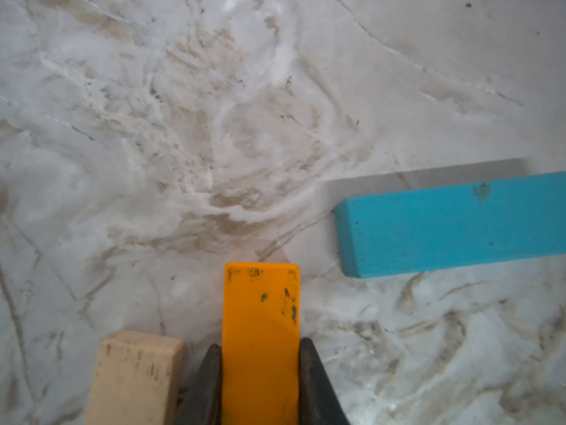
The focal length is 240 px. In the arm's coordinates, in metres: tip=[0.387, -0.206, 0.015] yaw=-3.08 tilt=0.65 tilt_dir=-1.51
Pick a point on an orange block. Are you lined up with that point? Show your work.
Orange block: pixel (259, 304)
Going straight down, the gripper lands at: (248, 356)
Error right in the image ≈ 0.004 m
Error up in the image ≈ 0.020 m
Image right, in the arm's axes = (cos(yaw), sin(yaw)) = (cos(-3.08), sin(-3.08)) = (-0.998, -0.062)
Image up, in the arm's axes = (-sin(yaw), cos(yaw)) = (0.062, -0.998)
Move = error right * image right + error up * image up = 0.004 * (-0.998, -0.062) + 0.020 * (0.062, -0.998) = (-0.003, -0.020) m
Goal = tip + move = (0.387, -0.206) + (-0.003, -0.020) = (0.384, -0.226) m
Length of the move = sqrt((-0.003)^2 + (-0.020)^2) = 0.02022 m
Lined up (within 0.02 m)? 0.02022 >= 0.02, so no
